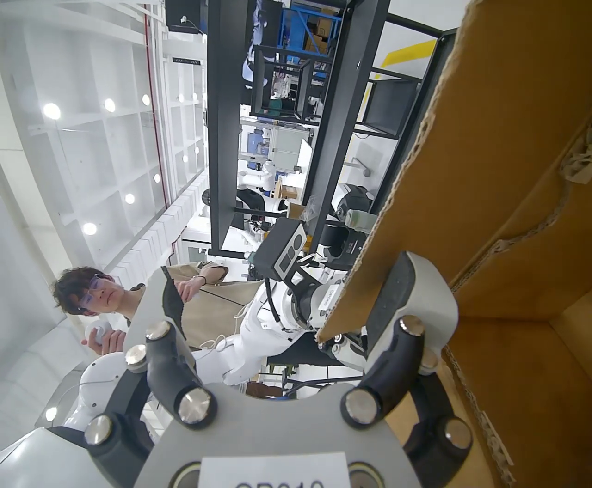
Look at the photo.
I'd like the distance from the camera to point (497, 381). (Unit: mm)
160
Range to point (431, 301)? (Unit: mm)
76
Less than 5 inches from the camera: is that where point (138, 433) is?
yep
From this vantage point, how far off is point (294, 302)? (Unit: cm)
29.4
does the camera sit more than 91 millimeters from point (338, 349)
yep
